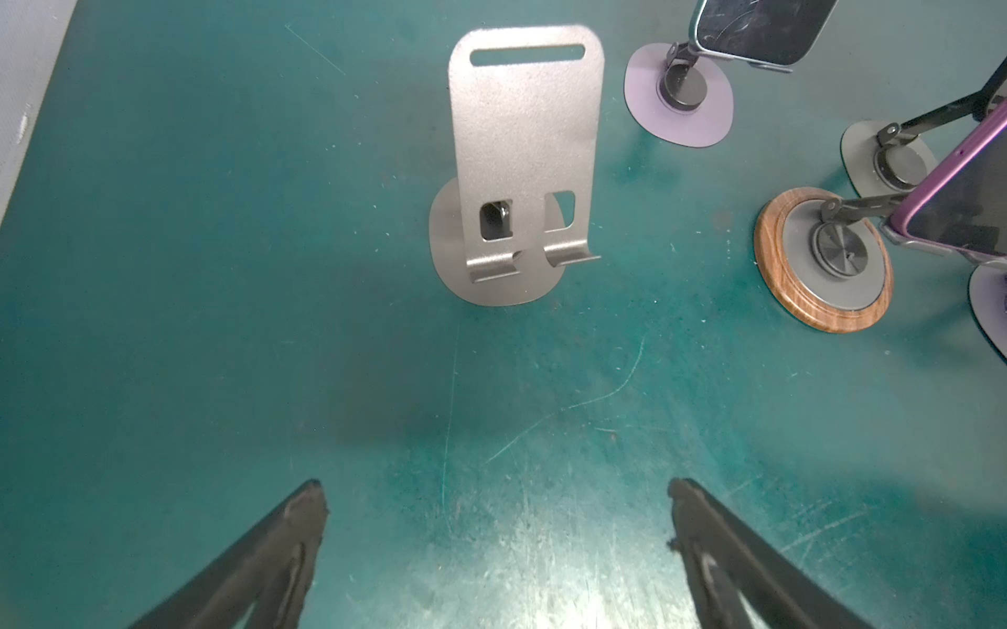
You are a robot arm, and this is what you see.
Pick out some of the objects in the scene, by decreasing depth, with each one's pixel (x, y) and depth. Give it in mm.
- phone stand: [879, 158], 258 mm
- phone stand: [680, 96], 249 mm
- phone stand: [817, 251], 221 mm
- smartphone: [771, 34], 189 mm
- phone stand: [505, 231], 155 mm

